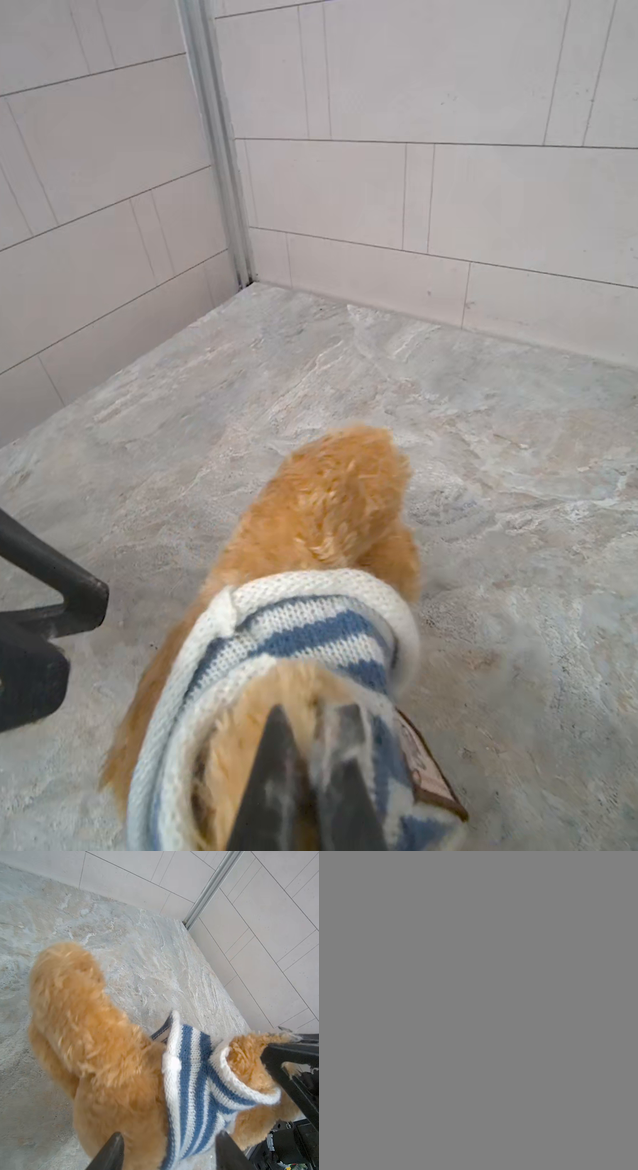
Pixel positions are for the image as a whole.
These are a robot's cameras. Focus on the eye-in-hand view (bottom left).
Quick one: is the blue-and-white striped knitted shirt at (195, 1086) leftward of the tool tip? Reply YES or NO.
NO
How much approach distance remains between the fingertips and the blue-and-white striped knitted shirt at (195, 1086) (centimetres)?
3.6cm
